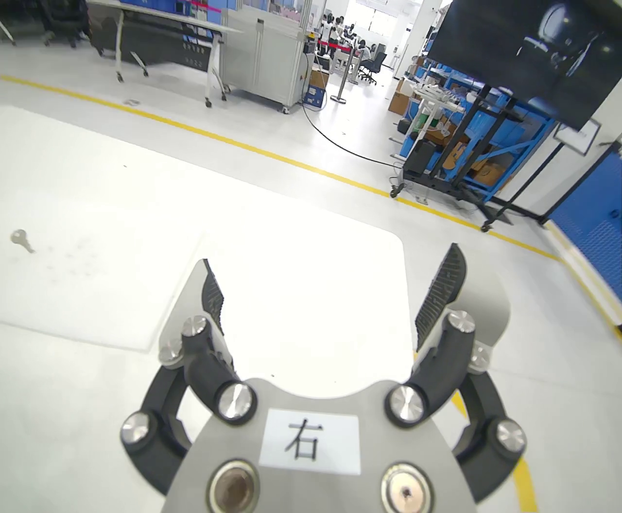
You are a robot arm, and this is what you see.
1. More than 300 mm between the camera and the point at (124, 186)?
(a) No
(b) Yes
b
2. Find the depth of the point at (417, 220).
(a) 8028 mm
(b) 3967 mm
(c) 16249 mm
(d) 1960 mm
d
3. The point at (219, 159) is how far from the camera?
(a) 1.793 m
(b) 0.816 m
a
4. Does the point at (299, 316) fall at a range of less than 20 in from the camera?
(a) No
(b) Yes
b
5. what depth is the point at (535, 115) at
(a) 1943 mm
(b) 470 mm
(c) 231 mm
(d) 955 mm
a
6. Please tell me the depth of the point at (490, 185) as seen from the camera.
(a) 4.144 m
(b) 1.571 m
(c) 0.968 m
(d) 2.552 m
d
